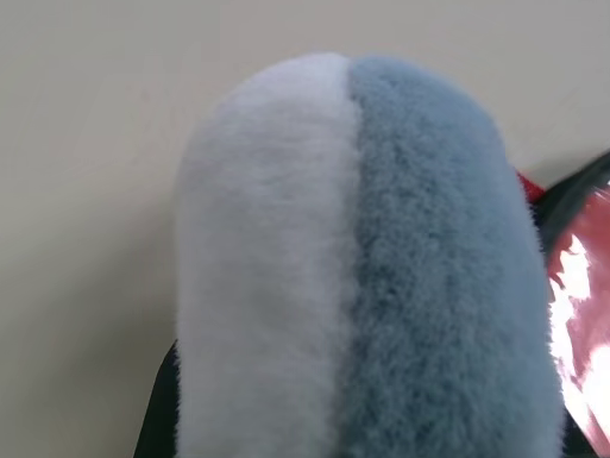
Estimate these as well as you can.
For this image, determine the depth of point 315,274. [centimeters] 6.6 cm
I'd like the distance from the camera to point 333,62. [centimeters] 8.3 cm
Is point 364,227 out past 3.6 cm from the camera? yes
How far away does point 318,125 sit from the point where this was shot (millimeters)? 73 mm
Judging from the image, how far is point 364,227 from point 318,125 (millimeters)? 18 mm
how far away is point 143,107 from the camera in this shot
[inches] 7.7 in
